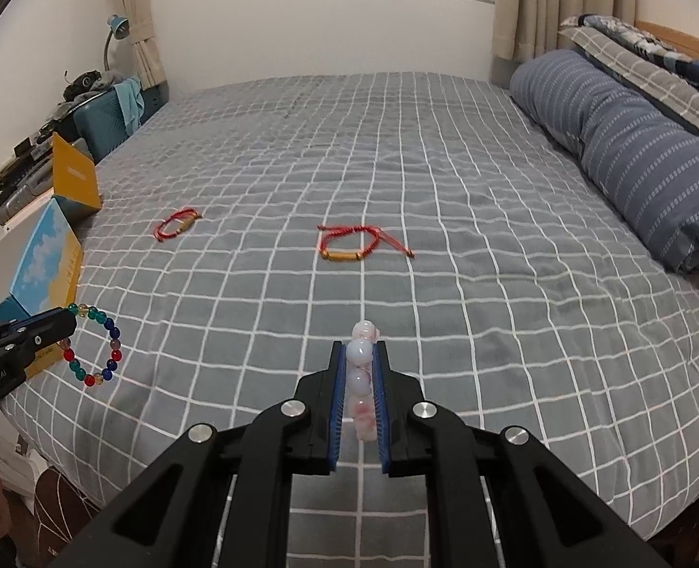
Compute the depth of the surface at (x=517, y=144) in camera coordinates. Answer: Roughly 59.7 centimeters.
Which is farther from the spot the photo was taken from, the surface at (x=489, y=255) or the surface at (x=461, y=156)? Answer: The surface at (x=461, y=156).
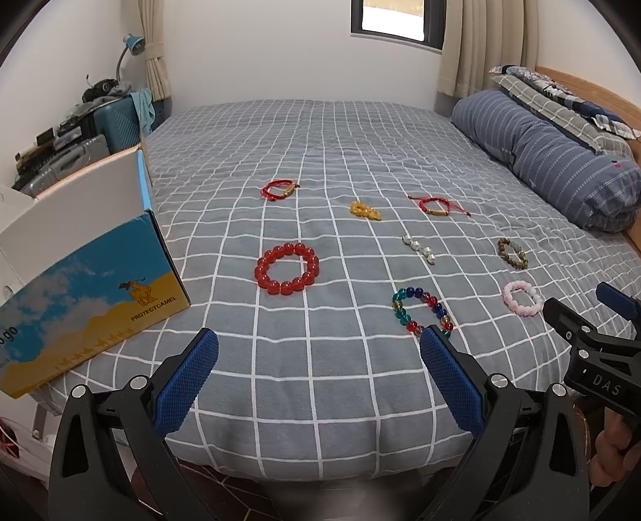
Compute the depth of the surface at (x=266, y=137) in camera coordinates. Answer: Roughly 72.8 centimeters.
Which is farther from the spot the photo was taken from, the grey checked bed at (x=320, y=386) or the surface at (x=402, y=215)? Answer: The surface at (x=402, y=215).
